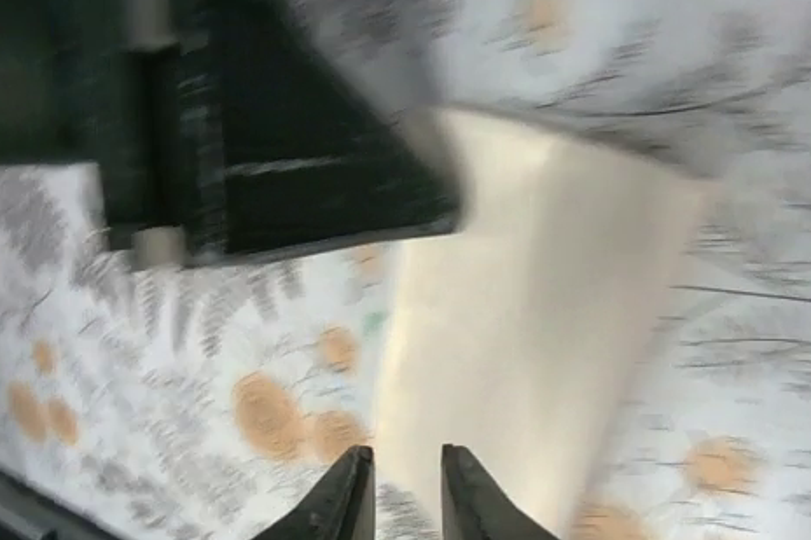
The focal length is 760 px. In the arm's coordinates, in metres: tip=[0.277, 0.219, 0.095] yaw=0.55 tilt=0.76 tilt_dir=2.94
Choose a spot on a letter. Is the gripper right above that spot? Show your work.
Letter: at (537, 320)
Going straight down, the gripper lands at: (595, 333)
Gap right in the image ~ -0.018 m
Gap up in the image ~ 0.001 m
Image right, in the arm's axes = (cos(yaw), sin(yaw)) = (cos(0.55), sin(0.55)) = (0.853, 0.523)
Image up, in the arm's axes = (-sin(yaw), cos(yaw)) = (-0.523, 0.853)
Move = gap right * image right + gap up * image up = -0.018 * (0.853, 0.523) + 0.001 * (-0.523, 0.853) = (-0.016, -0.009) m
New position = tip + move = (0.277, 0.219) + (-0.016, -0.009) = (0.261, 0.210) m
Length of the move = sqrt((-0.016)**2 + (-0.009)**2) = 0.018 m
Lined up (within 0.02 m)? 0.018 < 0.02, so yes
